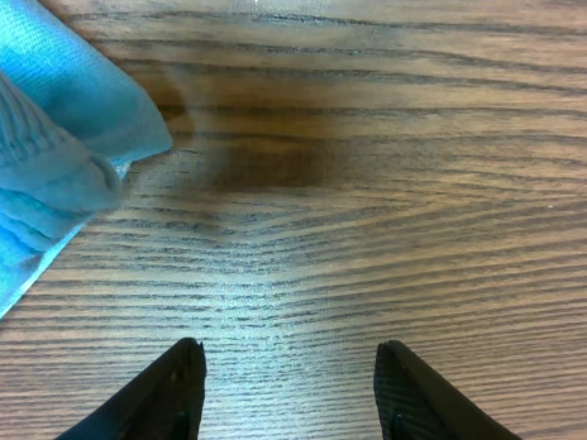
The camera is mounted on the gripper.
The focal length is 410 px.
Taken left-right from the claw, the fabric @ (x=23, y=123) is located 5 cm to the left.
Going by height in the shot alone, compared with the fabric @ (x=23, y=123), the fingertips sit lower.
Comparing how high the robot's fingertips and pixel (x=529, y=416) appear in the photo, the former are higher.
